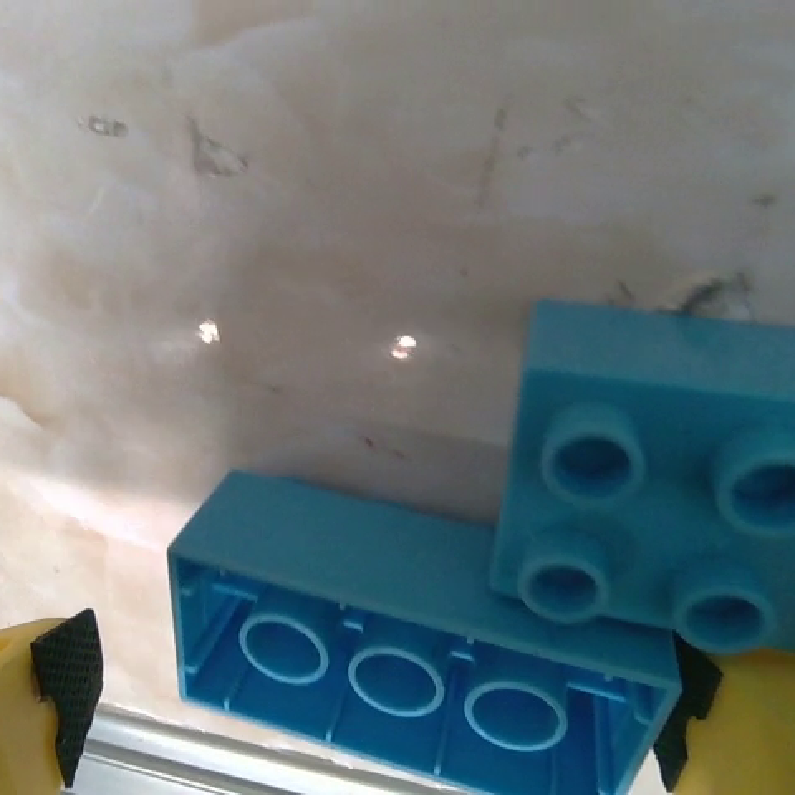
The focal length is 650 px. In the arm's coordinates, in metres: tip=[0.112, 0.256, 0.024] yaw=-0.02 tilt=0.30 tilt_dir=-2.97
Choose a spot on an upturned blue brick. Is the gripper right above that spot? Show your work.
Upturned blue brick: pixel (395, 655)
Spot straight below the gripper: (365, 650)
Offset right in the image ≈ 0.004 m
Offset up in the image ≈ -0.002 m
Image right, in the arm's axes = (cos(yaw), sin(yaw)) = (cos(-0.02), sin(-0.02)) = (1.000, -0.020)
Image up, in the arm's axes = (-sin(yaw), cos(yaw)) = (0.020, 1.000)
Move = offset right × image right + offset up × image up = 0.004 × (1.000, -0.020) + (-0.002) × (0.020, 1.000) = (0.004, -0.002) m
Goal = tip + move = (0.112, 0.256) + (0.004, -0.002) = (0.116, 0.254) m
Distance to move = √(0.004² + (-0.002)²) = 0.004 m
Lined up (within 0.02 m)? 0.004 < 0.02, so yes
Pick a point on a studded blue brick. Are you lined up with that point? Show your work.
Studded blue brick: pixel (693, 414)
Spot straight below the gripper: (365, 650)
Offset right in the image ≈ 0.034 m
Offset up in the image ≈ 0.044 m
Image right, in the arm's axes = (cos(yaw), sin(yaw)) = (cos(-0.02), sin(-0.02)) = (1.000, -0.020)
Image up, in the arm's axes = (-sin(yaw), cos(yaw)) = (0.020, 1.000)
Move = offset right × image right + offset up × image up = 0.034 × (1.000, -0.020) + 0.044 × (0.020, 1.000) = (0.035, 0.043) m
Goal = tip + move = (0.112, 0.256) + (0.035, 0.043) = (0.147, 0.299) m
Distance to move = √(0.035² + 0.043²) = 0.055 m
Lined up (within 0.02 m)? 0.055 ≥ 0.02, so no
